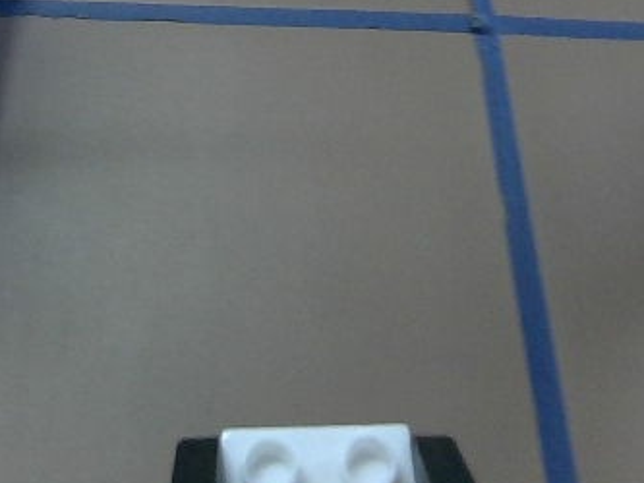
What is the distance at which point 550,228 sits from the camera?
0.336 meters

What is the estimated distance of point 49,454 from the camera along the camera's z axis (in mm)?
285

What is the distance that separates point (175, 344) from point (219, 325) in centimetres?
1.6

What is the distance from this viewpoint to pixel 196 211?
32.9cm

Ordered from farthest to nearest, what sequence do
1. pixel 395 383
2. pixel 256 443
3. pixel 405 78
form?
1. pixel 405 78
2. pixel 395 383
3. pixel 256 443

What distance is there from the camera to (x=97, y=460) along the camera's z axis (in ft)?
0.937

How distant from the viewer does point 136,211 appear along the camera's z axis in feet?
1.071

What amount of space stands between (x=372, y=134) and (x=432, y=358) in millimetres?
92

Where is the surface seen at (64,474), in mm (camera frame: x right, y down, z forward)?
(-81, 73, 283)

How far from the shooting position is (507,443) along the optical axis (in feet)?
0.979

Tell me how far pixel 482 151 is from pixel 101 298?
0.504 ft

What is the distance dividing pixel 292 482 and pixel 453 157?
0.226 meters

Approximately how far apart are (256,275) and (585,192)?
127 mm

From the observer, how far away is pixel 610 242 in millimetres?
334

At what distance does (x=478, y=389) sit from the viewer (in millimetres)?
306

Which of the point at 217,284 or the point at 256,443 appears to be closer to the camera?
the point at 256,443

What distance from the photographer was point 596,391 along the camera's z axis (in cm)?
30.8

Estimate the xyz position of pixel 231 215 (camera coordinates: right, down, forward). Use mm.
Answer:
(-33, -10, 329)

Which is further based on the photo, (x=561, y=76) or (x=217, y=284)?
(x=561, y=76)

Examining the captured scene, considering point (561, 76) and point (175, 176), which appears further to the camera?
point (561, 76)

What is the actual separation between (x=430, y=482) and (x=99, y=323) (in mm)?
191

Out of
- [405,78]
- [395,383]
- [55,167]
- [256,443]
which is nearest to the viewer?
[256,443]

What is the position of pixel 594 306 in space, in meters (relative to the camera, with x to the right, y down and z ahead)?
(0.094, 0.022, 0.322)
